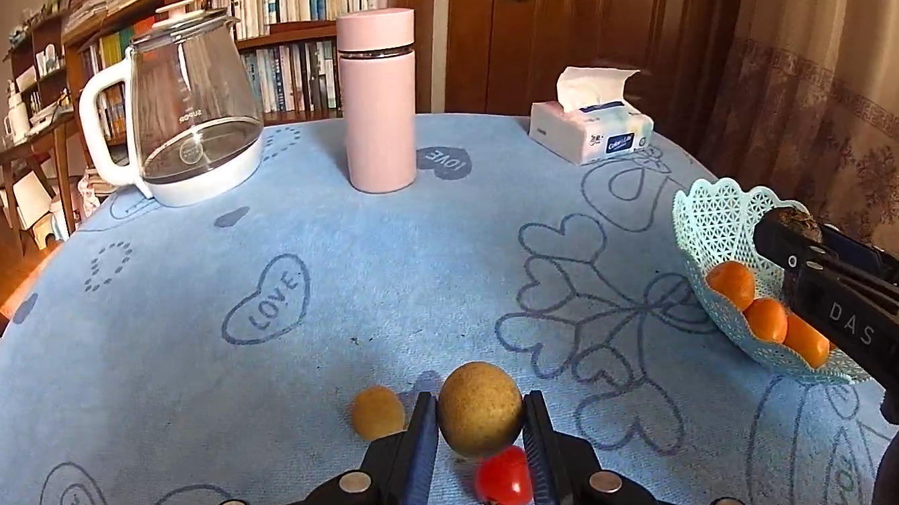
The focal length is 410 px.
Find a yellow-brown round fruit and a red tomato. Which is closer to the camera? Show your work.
Yellow-brown round fruit: at (478, 399), depth ~ 10.9 cm
Red tomato: at (504, 487), depth ~ 15.6 cm
Comparison: 10.9 < 15.6
Closer: yellow-brown round fruit
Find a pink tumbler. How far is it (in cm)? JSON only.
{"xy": [377, 62], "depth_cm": 27.8}
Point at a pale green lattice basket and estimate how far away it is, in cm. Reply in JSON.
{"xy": [717, 217], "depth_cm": 31.4}
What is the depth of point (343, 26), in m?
0.257
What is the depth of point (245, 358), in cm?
21.4
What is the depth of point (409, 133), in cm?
34.3
